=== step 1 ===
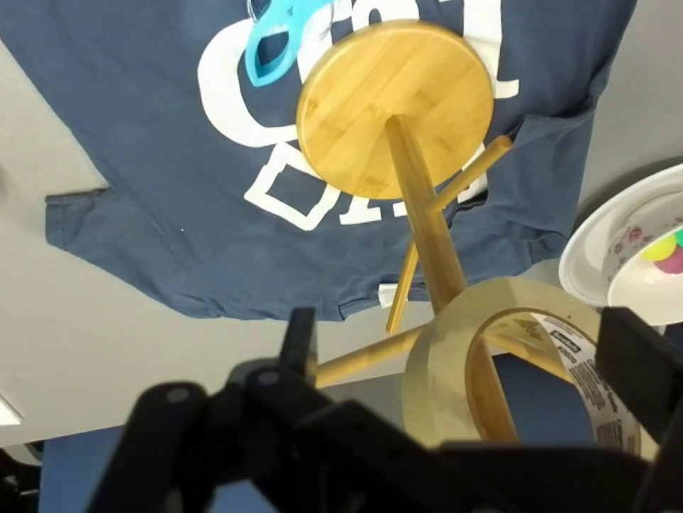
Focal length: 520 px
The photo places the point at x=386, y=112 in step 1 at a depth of 42.8 centimetres.
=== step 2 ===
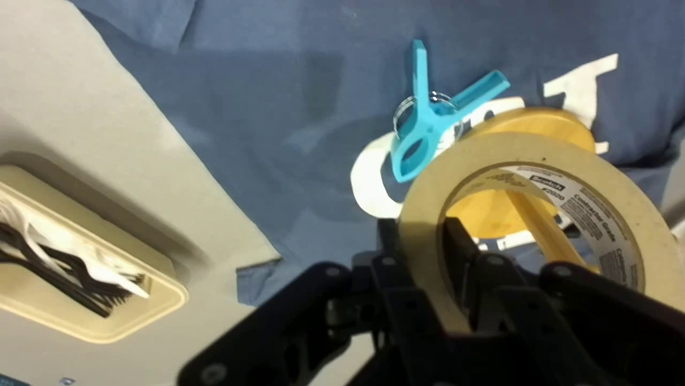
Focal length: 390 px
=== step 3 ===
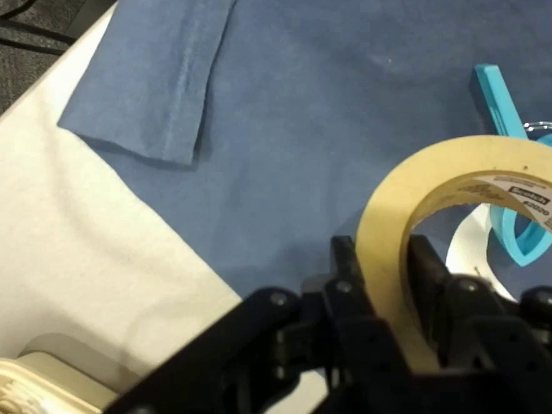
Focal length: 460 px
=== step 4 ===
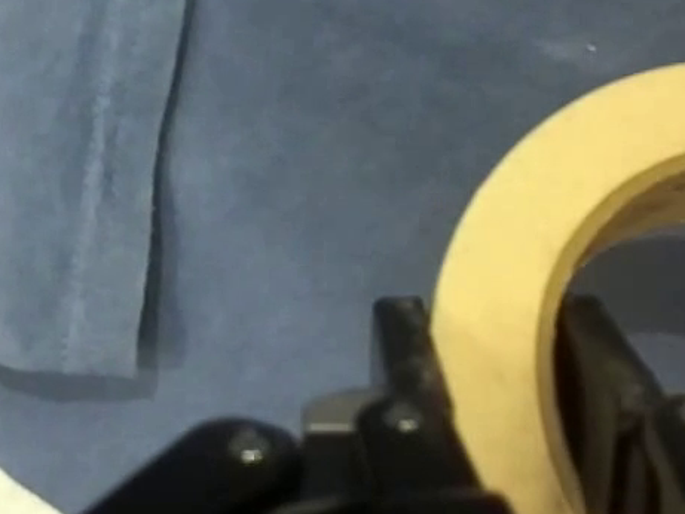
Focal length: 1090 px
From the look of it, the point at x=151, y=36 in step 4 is 25.1 centimetres from the camera.
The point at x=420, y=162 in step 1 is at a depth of 37.8 centimetres.
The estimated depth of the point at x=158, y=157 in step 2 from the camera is 36.0 centimetres.
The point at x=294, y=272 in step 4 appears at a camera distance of 26.8 centimetres.
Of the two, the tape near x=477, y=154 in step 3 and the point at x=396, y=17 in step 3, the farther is the point at x=396, y=17 in step 3.
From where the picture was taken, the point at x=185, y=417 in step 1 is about 10.2 centimetres away.
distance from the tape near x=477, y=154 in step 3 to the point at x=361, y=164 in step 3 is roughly 12.6 centimetres
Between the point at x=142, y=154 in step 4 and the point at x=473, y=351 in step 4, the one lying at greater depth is the point at x=142, y=154 in step 4.
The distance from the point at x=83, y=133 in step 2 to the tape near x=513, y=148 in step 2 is 33.8 centimetres.
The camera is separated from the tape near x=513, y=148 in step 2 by 17.4 centimetres.
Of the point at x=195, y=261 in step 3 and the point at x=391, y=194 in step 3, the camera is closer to the point at x=391, y=194 in step 3.
